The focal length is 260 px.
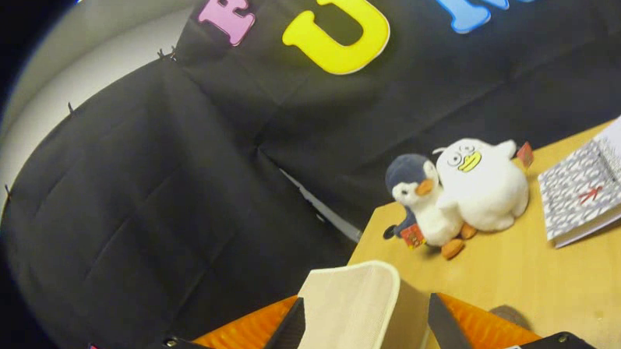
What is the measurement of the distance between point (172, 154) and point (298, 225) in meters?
0.664

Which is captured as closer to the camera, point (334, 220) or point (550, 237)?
point (550, 237)

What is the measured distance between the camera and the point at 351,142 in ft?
2.793

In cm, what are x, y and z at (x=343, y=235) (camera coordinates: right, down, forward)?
(15.1, 33.6, 118.8)

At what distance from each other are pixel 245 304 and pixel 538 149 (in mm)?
1161

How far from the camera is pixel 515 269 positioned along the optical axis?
0.284 metres

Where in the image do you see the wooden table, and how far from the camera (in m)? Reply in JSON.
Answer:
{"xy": [546, 273], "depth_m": 0.227}

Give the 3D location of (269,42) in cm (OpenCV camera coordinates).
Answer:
(-17.4, -54.5, 80.7)

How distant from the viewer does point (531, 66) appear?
0.371 metres

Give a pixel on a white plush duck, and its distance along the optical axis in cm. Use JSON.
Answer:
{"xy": [485, 183], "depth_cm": 35.7}

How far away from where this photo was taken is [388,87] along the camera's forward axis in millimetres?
659

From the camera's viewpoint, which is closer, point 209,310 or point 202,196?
point 209,310

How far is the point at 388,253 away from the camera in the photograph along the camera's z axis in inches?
24.34

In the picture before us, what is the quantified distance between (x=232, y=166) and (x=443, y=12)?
990mm

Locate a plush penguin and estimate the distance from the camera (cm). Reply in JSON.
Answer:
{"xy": [422, 206], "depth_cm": 44.0}

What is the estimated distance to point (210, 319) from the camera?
794 mm

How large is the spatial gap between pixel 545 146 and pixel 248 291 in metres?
1.136

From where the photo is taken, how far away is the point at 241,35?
0.857 m

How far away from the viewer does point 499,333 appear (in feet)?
0.215

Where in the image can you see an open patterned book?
(601,179)

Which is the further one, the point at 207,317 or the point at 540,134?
the point at 207,317
